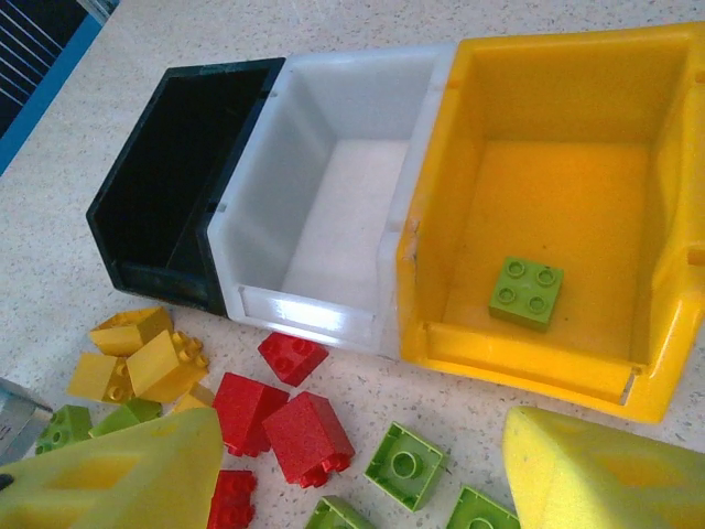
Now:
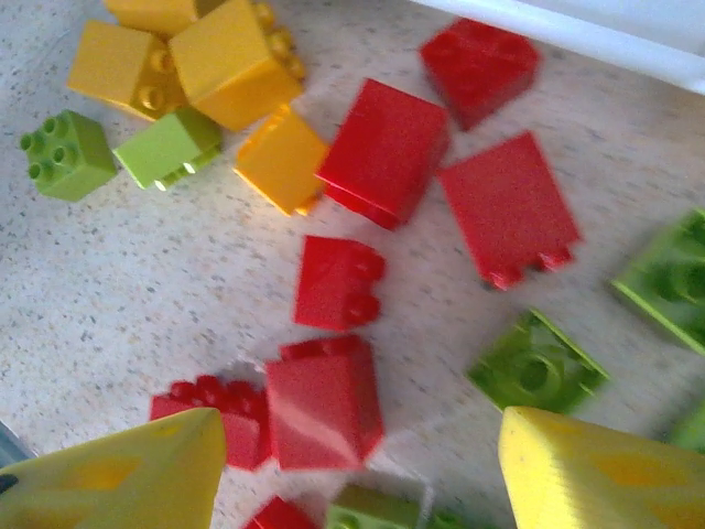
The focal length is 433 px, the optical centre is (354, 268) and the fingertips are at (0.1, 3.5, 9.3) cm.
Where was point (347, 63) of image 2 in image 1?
[231, 353]
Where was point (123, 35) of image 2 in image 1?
[101, 358]
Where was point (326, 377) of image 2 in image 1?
out of view
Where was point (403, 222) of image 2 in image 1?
[265, 449]
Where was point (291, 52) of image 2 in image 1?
[198, 352]
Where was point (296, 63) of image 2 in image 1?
[200, 359]
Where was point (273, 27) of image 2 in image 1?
[183, 344]
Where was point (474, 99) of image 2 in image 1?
[285, 373]
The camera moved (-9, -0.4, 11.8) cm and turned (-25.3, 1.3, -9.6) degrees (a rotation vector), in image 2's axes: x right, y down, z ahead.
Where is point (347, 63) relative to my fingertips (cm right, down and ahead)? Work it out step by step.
In image 1: (231, 353)
Lens distortion: small
Without the rotation = (231, 353) rotated by (25.3, -1.3, 9.6) degrees = (221, 136)
Disparity in x = 221 - 347 = -126 px
Pixels from centre = 221 - 354 = -133 px
Depth = (focal length * move right - pixels from centre * move ahead) / disparity = (433 * (-9) - (-133) * 11.8) / (-126) = (-3897 - (-1569.4)) / (-126) = -2327.6 / (-126) = 18.5 cm
Right of the camera = (x - centre x) * depth / focal length = (347 - 354) * 18.5 / 433 = -0.3 cm
Down from the camera = (y - centre y) * depth / focal length = (63 - 268) * 18.5 / 433 = -8.8 cm
From the fingertips = (right, down, depth) - fingertips = (-0.3, -8.8, 18.5) - (0.1, 3.5, 9.3) = (-0.4, -12.3, 9.2) cm
Between the fingers? no
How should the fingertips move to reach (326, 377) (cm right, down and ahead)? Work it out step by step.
In image 1: out of view, so can't triangulate
Estimated depth: about 14.6 cm
Right of the camera = (x - centre x) * depth / focal length = (326 - 354) * 14.6 / 433 = -0.9 cm
Down from the camera = (y - centre y) * depth / focal length = (377 - 268) * 14.6 / 433 = 3.7 cm
From the fingertips = (right, down, depth) - fingertips = (-0.9, 3.7, 14.6) - (0.1, 3.5, 9.3) = (-1.0, 0.2, 5.3) cm
Between the fingers? no
